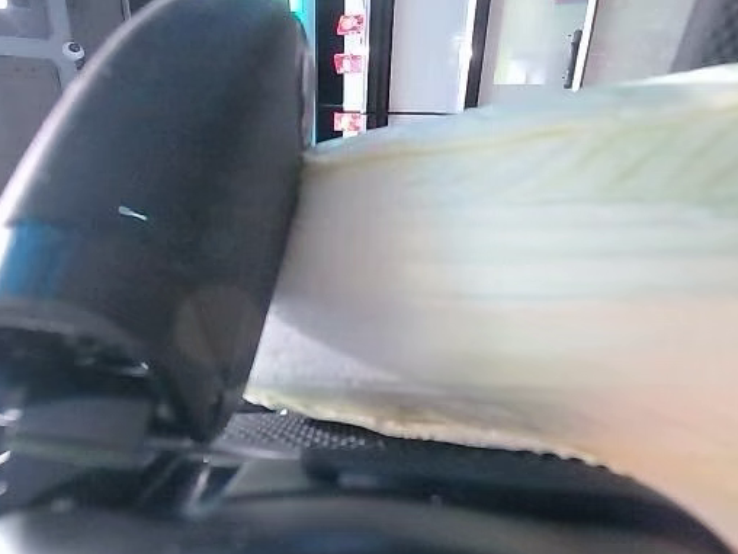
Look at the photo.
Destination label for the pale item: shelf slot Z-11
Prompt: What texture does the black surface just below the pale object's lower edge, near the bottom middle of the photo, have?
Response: A fine dotted or mesh-like texture

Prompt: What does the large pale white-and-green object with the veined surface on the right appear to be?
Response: It appears to be a pale cabbage, such as a napa cabbage.

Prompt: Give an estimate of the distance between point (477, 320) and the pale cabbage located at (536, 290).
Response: It comes to 11 millimeters.

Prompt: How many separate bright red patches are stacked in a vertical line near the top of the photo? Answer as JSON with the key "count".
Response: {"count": 3}

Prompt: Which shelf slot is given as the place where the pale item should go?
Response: Z-11

